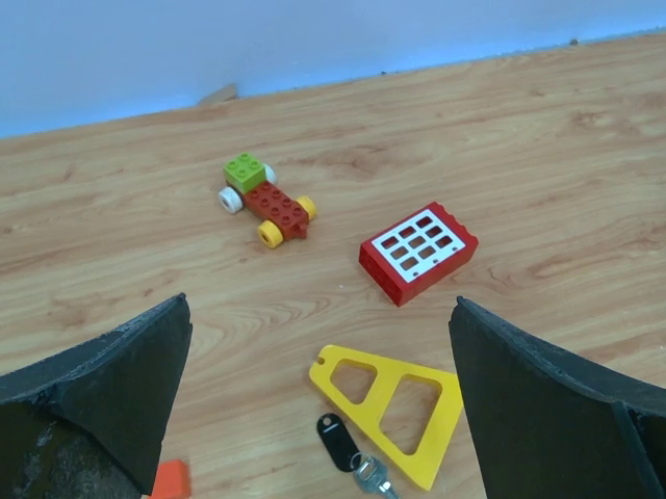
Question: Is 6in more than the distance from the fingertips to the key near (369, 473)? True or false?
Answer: false

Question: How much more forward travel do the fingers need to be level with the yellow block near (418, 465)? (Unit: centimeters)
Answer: 0.8

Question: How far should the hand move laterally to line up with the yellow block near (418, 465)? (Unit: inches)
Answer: right by 2.9

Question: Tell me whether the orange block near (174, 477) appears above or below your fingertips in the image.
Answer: below

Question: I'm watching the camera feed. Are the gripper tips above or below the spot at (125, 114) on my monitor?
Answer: below

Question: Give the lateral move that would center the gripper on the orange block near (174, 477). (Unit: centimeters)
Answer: left by 10.8

